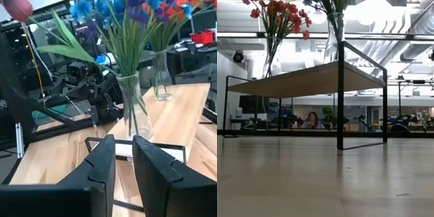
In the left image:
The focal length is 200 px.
Q: Determine the left-right offset of the vases at <131, 111> from the fingertips.
A: right by 3.7 cm
Q: Quick check: fingertips to the vases at <131, 111>, along the approach axis, how far?
A: 27.6 cm
